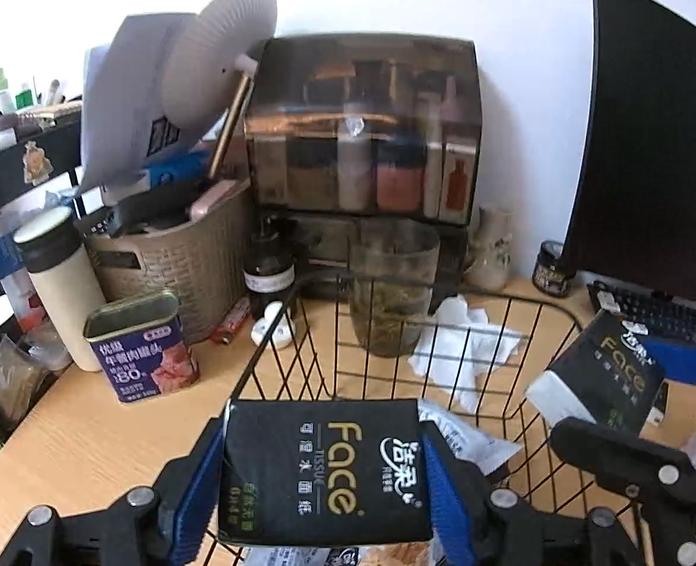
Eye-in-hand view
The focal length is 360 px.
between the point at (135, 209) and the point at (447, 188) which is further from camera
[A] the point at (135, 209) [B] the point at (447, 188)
[B]
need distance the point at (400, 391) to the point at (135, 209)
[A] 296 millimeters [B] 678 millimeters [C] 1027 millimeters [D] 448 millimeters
[A]
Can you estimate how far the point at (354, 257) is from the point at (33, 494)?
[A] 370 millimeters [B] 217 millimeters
[A]
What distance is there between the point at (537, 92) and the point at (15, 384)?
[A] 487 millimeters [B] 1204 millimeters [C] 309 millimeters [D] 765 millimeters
[D]
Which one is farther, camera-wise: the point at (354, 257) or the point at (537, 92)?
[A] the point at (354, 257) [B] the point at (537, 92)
[B]
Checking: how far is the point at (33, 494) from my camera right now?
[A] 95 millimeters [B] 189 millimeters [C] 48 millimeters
[B]
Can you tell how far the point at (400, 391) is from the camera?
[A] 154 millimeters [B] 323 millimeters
[B]
